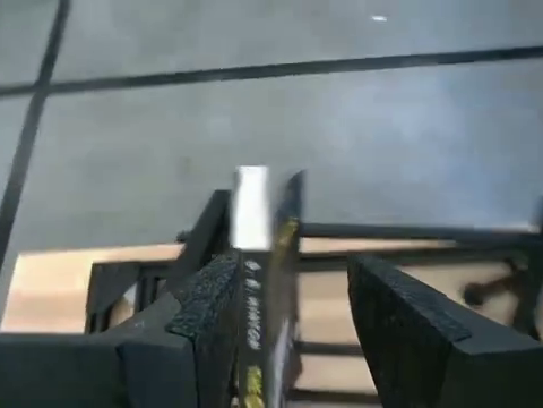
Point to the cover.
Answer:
[263, 317]

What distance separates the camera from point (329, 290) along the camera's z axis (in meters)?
0.42

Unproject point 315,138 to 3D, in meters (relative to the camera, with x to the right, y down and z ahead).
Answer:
(0.166, -0.250, 1.420)

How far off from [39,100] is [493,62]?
1984 millimetres

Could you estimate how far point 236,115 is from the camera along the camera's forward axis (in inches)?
59.96

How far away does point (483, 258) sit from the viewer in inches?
16.60

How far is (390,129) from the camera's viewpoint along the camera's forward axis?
141.0 cm

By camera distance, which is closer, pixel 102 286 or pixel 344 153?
pixel 102 286

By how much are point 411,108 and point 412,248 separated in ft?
3.81

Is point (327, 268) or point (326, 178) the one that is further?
point (326, 178)

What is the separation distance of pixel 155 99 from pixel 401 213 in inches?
44.48

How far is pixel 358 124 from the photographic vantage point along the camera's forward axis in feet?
4.70

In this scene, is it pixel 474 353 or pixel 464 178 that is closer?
pixel 474 353

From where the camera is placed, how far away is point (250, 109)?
1.52 meters

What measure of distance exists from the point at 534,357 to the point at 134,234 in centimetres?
142.1

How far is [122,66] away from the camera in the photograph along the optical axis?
5.570ft

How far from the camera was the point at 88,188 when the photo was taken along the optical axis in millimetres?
1438

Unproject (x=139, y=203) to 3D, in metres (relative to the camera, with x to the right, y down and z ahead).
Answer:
(-0.510, -0.002, 1.399)
